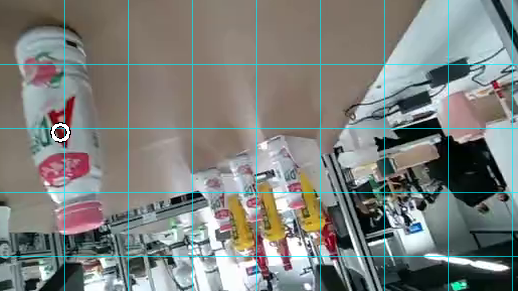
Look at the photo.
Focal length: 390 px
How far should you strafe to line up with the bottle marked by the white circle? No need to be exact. left: 0.14 m
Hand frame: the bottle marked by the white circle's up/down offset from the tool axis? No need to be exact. up: 0.03 m
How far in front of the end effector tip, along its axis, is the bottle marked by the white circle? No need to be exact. ~0.20 m
